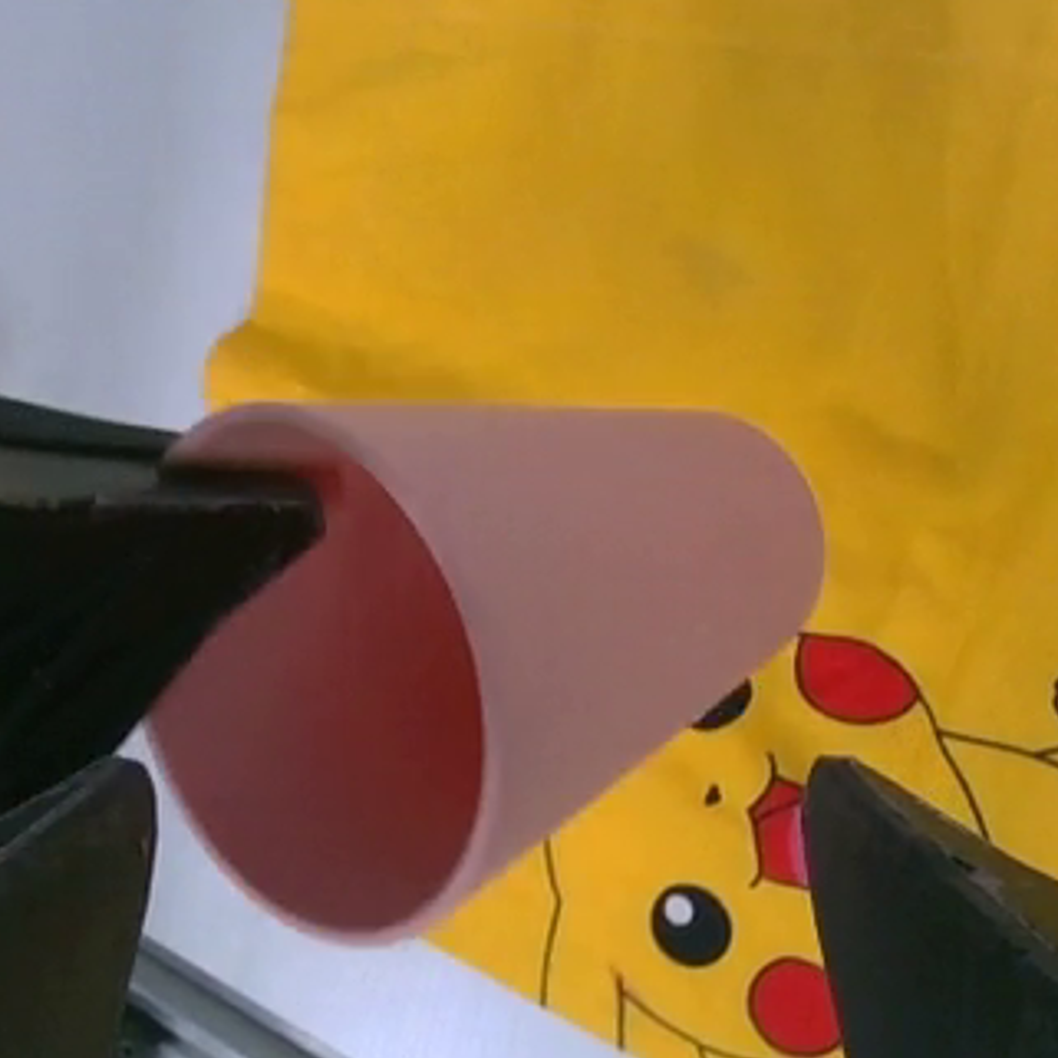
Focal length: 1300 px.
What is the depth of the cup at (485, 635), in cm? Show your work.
Actual size ≈ 7.9 cm
Edge pixels: (479, 888), (492, 407)
Size in pixels = √((492 − 479)² + (888 − 407)²) = 481 px
Distance = focal length × actual size ÷ size in pixels = 1300 × 7.9 ÷ 481 = 21.4 cm
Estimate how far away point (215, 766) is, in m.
0.235
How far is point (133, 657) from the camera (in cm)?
21.7
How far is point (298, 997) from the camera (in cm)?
54.5
